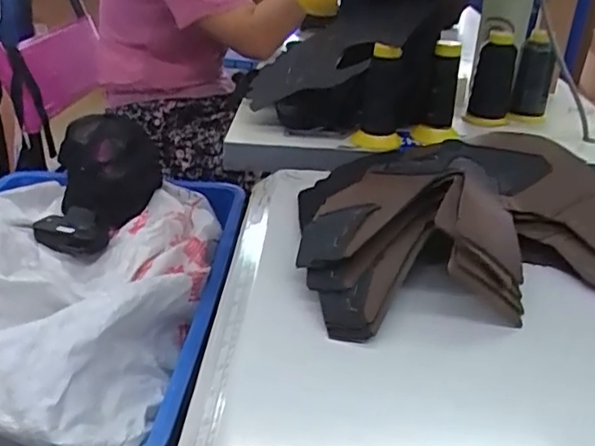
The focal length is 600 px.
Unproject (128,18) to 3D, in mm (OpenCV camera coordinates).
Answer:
(-297, -360, 1058)

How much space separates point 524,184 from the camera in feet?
1.911

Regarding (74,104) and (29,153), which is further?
(74,104)

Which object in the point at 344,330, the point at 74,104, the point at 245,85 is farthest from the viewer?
the point at 74,104

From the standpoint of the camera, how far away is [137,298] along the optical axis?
0.625m

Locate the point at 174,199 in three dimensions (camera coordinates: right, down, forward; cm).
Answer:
(-17.7, -3.4, 86.6)

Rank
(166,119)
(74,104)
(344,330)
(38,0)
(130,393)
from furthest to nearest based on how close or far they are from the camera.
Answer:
(38,0)
(74,104)
(166,119)
(130,393)
(344,330)

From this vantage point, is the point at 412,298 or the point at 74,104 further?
the point at 74,104

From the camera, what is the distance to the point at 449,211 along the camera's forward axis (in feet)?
1.549

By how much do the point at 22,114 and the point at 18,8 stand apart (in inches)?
62.59

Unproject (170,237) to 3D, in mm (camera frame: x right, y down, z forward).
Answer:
(-162, 18, 765)

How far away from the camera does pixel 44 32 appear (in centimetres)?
247.4

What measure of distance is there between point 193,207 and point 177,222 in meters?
0.102

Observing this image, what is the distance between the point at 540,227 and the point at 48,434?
46.1 centimetres

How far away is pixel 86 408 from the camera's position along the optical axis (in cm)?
54.3

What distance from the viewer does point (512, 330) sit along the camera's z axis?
0.461 m

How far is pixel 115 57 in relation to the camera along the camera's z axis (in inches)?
43.54

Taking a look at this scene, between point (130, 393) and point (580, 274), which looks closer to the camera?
point (580, 274)

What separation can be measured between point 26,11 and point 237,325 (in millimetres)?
2394

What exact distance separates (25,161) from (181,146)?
0.943 ft

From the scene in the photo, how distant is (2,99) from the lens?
1.082 m

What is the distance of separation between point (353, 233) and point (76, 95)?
1.162 meters

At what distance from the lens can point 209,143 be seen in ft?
3.631
